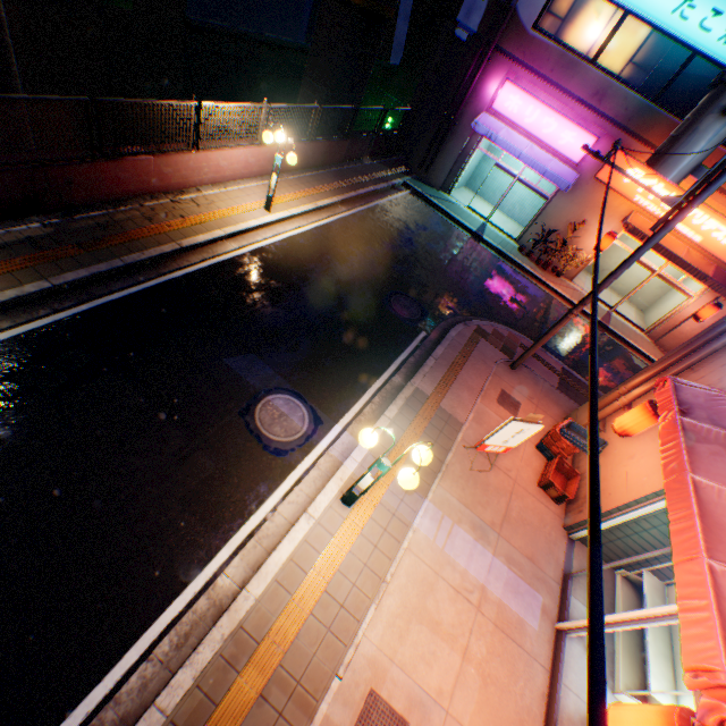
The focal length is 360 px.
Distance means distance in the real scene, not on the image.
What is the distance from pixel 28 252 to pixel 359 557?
8.35 metres

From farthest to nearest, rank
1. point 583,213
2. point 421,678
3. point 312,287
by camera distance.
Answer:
1. point 583,213
2. point 312,287
3. point 421,678

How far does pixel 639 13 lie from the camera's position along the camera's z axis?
12.5 metres

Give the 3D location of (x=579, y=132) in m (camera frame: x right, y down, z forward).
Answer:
(8.90, -9.51, 14.95)

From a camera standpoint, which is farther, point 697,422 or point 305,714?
point 697,422

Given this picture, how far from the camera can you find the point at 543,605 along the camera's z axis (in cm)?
663

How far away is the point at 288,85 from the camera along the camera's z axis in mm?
28359

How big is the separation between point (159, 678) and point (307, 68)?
62.0 ft

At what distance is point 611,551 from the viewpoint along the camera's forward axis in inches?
299

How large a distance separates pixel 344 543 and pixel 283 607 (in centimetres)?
126

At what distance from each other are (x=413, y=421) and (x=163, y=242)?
7208mm

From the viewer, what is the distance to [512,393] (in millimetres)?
10336

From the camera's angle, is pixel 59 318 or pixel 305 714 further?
pixel 59 318

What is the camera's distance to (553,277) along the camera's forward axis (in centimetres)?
1753

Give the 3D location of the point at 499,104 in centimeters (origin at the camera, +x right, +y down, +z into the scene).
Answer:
(596, -1126, 1584)

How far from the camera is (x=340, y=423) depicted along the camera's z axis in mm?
7625

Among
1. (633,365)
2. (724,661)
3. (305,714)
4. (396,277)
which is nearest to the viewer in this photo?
(724,661)

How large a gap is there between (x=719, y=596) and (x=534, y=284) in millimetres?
14884

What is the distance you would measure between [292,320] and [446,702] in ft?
24.9

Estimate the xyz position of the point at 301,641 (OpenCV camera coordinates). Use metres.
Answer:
(-0.83, 3.76, 4.90)

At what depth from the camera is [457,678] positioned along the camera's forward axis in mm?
5352

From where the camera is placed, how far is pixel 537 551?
730 centimetres

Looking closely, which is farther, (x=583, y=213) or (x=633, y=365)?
(x=583, y=213)
